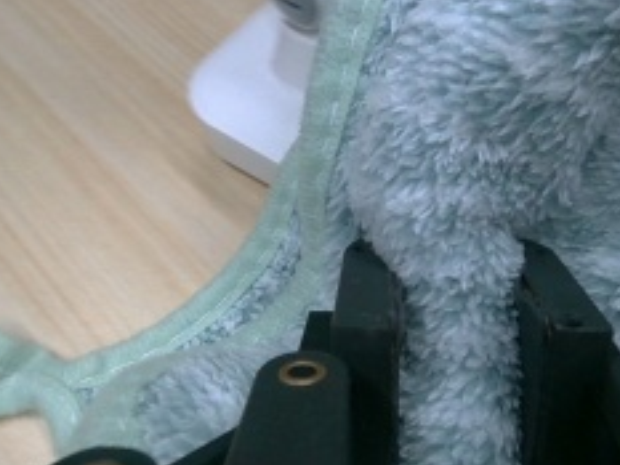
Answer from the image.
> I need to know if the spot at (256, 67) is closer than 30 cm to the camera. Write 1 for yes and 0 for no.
1
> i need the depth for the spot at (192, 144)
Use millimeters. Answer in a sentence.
From the viewpoint of this photo, the spot at (192, 144) is 157 mm away.
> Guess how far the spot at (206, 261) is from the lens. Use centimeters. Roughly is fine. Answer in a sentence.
Along the camera's viewing axis, the spot at (206, 261) is 14 cm out.
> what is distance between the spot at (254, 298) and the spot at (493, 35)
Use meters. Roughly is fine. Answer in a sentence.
As the crow flies, the spot at (254, 298) to the spot at (493, 35) is 0.06 m.
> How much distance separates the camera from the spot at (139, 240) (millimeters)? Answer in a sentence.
Relative to the camera, the spot at (139, 240) sits at a depth of 144 mm.
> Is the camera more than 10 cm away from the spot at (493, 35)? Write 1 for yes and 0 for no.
0
